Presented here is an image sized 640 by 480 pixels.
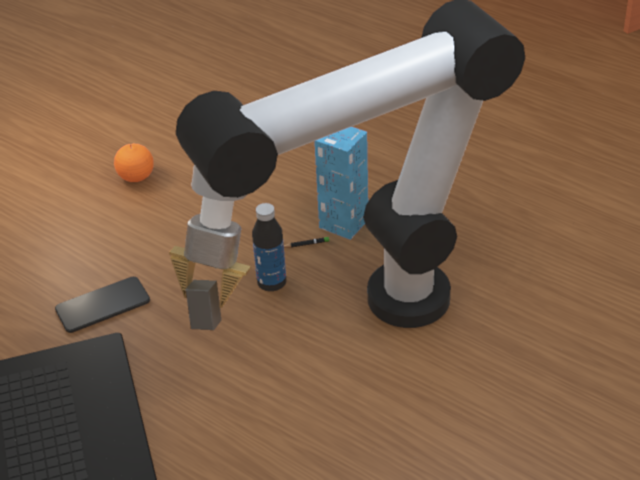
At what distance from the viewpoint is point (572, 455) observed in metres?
1.710

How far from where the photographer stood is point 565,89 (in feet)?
7.926

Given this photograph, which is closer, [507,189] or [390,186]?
[390,186]

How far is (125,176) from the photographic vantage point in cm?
220.8

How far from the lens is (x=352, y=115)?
163.3cm

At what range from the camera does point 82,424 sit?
1777mm

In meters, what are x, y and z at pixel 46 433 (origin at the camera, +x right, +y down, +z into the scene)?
(-0.416, 0.294, 1.766)

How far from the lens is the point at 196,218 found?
66.59 inches

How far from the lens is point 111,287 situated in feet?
6.593

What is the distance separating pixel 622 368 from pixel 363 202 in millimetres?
543

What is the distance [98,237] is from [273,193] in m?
0.336

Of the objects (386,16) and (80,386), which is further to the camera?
(386,16)

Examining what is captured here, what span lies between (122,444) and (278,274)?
0.408 meters

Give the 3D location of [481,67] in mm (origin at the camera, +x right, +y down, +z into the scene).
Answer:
(229, -244, 1643)

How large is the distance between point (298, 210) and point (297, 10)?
725 millimetres

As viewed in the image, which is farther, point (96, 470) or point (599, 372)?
point (599, 372)

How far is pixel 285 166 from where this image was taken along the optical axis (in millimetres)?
2259

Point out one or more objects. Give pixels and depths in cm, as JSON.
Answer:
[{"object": "block", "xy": [203, 304], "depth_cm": 172.2}, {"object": "box", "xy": [342, 181], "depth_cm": 200.8}]
